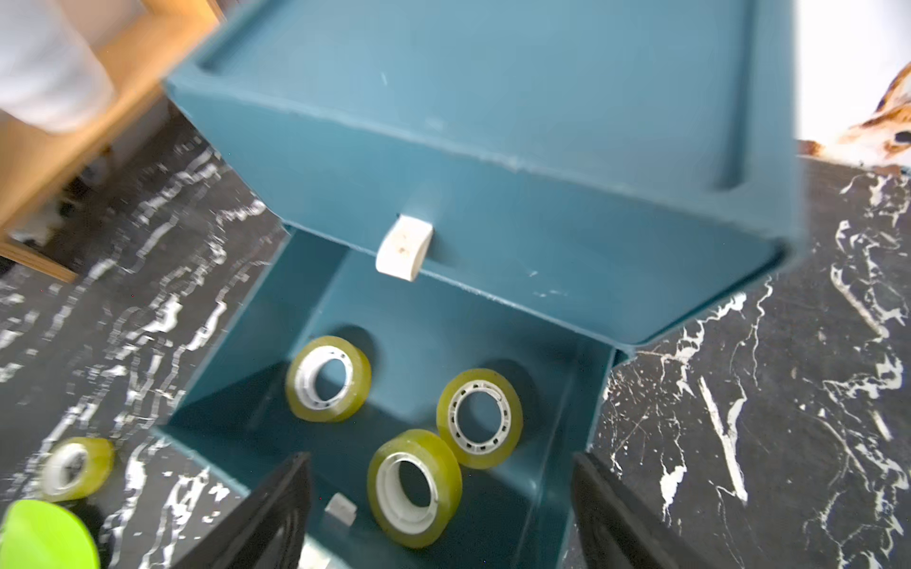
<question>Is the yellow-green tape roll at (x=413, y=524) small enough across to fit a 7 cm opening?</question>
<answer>Yep</answer>
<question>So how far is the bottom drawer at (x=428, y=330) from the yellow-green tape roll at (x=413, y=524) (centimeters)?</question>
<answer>10.1</answer>
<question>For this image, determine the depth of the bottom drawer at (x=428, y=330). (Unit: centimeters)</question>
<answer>21.6</answer>
